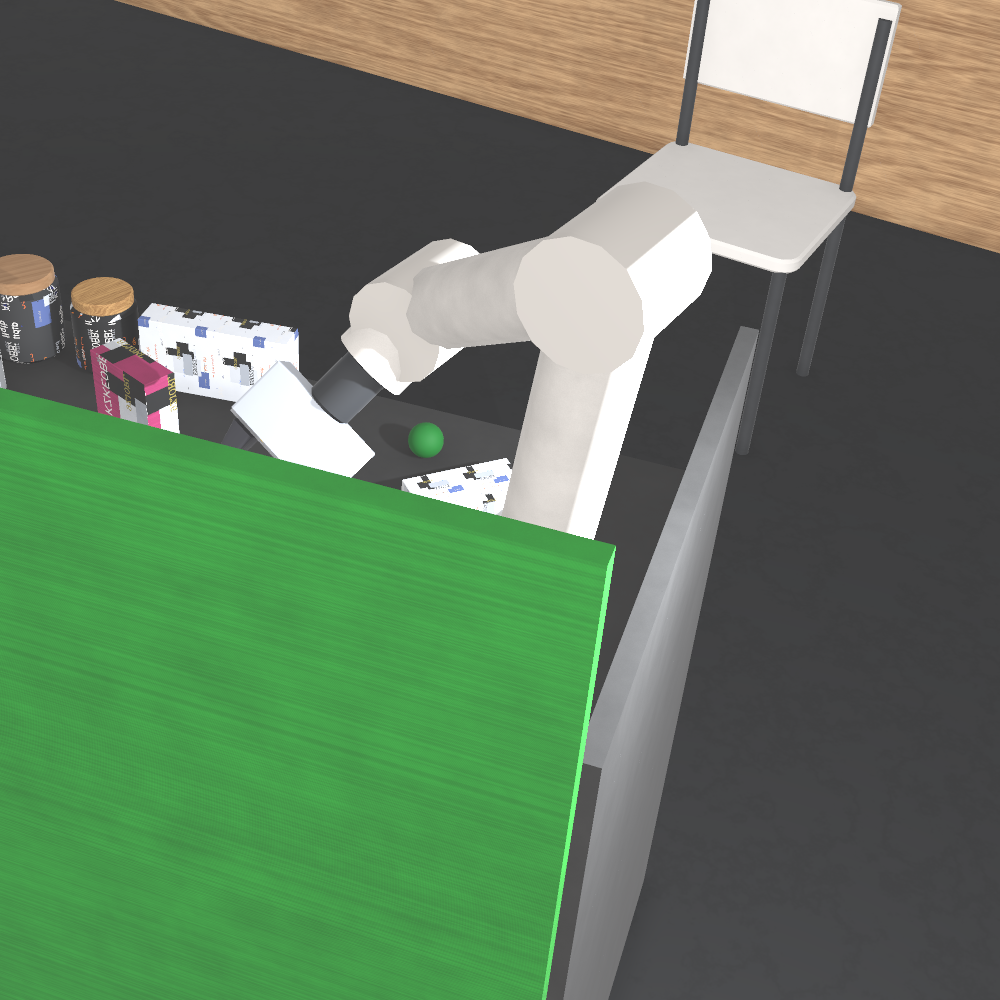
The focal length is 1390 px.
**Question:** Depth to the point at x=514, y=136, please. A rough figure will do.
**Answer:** 4.2 metres

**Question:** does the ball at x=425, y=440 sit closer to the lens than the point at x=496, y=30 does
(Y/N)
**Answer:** Y

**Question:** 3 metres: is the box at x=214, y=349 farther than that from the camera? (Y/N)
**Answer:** N

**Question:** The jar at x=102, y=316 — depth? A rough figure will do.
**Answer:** 1.6 metres

